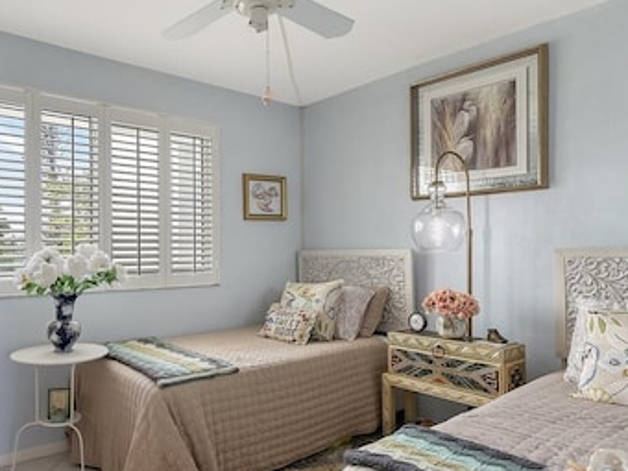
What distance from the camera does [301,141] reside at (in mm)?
4293

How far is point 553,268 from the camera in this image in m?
2.97

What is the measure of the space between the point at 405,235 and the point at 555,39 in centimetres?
141

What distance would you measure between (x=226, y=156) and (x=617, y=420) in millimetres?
2775

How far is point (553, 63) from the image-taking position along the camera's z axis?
301cm

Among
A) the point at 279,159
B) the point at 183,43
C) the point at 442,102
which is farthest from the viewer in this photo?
the point at 279,159

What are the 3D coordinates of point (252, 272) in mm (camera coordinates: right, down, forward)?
(-535, 304, 3852)

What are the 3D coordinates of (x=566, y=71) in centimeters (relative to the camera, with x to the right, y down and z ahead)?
(132, -90, 296)

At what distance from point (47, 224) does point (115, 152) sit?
2.24 feet

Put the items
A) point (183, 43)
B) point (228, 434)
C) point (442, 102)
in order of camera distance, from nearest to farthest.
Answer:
point (228, 434)
point (183, 43)
point (442, 102)

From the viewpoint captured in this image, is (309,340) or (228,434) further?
(309,340)

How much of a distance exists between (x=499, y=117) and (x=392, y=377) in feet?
5.60

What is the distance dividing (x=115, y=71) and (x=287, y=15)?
1.61m

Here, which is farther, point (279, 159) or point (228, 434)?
point (279, 159)

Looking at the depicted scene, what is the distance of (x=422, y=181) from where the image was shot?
11.4ft

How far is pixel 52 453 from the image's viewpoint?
2578 mm

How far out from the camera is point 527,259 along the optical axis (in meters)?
3.09

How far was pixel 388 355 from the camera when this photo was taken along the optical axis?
3141 mm

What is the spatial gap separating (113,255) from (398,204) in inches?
80.8

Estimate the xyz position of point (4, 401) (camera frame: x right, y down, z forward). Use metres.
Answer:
(-1.79, 0.97, 2.41)

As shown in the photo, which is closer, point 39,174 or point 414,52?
point 39,174

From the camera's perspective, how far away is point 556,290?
293 centimetres

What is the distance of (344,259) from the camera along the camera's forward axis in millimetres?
3871
